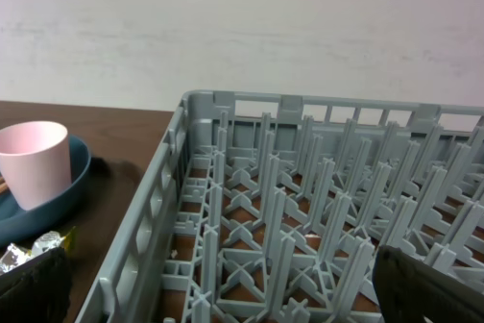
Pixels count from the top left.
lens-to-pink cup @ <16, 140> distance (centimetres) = 33.5
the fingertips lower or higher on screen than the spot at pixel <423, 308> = higher
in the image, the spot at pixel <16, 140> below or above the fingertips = above
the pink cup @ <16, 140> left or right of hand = left
